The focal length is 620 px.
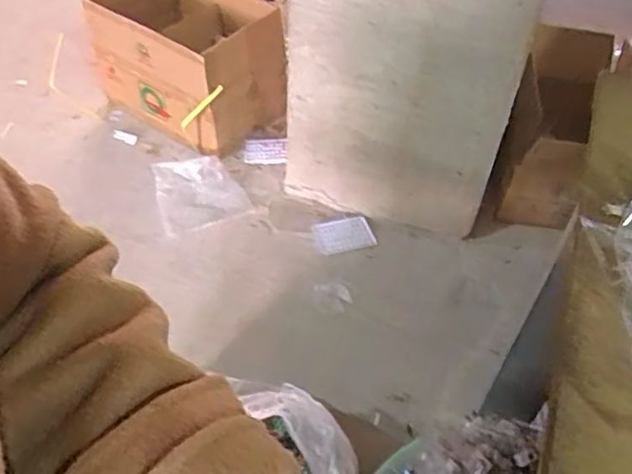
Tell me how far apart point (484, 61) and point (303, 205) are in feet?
1.81

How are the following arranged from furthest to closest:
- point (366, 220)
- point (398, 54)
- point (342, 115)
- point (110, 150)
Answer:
1. point (110, 150)
2. point (366, 220)
3. point (342, 115)
4. point (398, 54)

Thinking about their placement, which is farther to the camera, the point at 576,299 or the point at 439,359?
the point at 439,359

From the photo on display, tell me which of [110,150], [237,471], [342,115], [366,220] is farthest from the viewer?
[110,150]

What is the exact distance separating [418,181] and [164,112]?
627 mm

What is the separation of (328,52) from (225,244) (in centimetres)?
47.3

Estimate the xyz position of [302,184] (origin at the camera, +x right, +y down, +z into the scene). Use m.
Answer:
(-0.030, -0.119, 1.394)

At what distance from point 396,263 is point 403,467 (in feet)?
1.75

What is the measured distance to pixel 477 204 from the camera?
128.2 cm

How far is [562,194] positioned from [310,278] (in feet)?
1.80

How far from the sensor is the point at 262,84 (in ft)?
4.92

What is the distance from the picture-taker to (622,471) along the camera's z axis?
34.5cm

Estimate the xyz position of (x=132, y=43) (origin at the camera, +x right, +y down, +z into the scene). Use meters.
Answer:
(-0.409, -0.432, 1.402)

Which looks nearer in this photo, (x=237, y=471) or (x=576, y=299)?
(x=237, y=471)

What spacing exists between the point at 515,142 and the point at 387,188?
0.912 ft

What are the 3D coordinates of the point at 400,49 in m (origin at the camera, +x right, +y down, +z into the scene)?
(0.148, -0.327, 1.076)

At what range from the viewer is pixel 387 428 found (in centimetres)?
109.2

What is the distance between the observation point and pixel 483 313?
4.051ft

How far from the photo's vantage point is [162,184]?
1.44 m

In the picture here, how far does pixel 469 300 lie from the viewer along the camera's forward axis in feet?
4.22

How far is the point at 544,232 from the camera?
1323mm

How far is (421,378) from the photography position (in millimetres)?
1129

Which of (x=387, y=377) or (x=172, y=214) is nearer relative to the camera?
(x=387, y=377)
